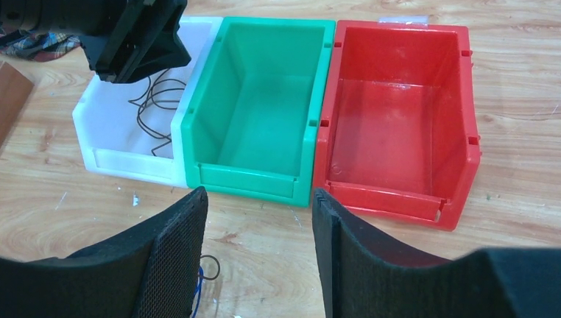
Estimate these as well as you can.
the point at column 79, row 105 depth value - 0.308 m
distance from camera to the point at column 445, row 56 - 0.312 m
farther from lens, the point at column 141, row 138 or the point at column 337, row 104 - The point at column 141, row 138
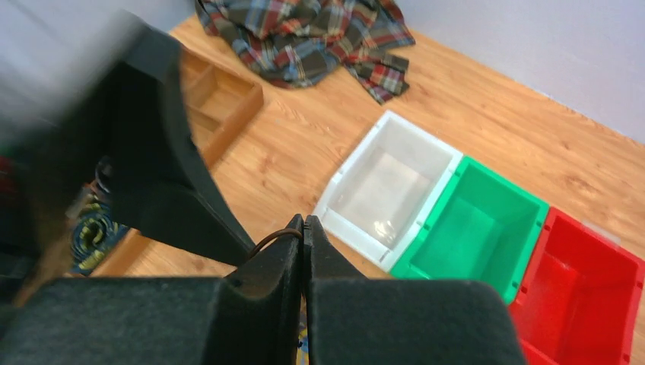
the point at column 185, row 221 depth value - 0.145 m
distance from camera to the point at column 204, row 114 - 0.473 m
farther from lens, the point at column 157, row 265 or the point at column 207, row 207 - The point at column 157, row 265
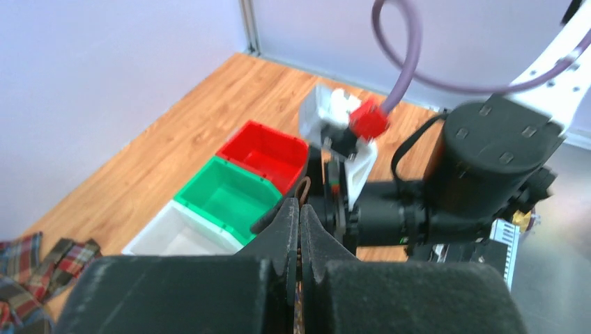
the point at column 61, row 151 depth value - 0.624 m
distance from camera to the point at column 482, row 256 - 0.537 m
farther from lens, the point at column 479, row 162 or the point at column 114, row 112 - The point at column 114, row 112
